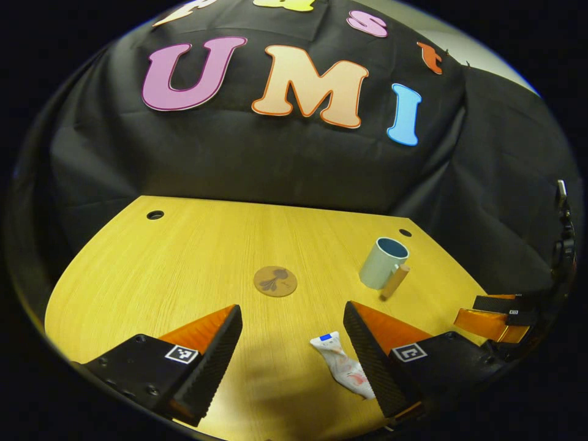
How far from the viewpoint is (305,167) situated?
634 millimetres

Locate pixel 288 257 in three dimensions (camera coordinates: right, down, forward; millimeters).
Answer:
(-11, 93, 425)

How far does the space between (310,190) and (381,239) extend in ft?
1.219

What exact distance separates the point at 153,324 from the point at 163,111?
620 millimetres

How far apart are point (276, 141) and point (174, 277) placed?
50.5 cm

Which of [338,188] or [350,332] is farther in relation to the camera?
[338,188]

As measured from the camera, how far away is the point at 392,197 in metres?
0.770

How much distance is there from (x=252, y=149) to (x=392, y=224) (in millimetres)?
595

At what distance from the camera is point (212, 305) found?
10.60 inches

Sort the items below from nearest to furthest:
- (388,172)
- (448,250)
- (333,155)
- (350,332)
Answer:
(350,332) < (333,155) < (388,172) < (448,250)

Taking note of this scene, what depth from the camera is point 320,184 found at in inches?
26.73

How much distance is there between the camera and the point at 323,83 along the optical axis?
474 mm

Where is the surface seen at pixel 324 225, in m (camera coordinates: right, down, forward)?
(0.094, 0.016, 0.603)

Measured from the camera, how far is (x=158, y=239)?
386 mm

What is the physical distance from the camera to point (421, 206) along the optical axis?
2.694ft

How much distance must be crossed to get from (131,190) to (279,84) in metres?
0.626

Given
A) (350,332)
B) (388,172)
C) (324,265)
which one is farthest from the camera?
(388,172)

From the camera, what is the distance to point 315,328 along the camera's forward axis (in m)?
0.266

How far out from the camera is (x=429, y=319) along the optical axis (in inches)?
11.11

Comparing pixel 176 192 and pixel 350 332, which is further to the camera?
pixel 176 192

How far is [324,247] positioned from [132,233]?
0.505 metres

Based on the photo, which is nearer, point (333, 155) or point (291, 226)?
point (291, 226)

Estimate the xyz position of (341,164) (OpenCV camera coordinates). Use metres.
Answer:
(0.166, -0.224, 0.650)
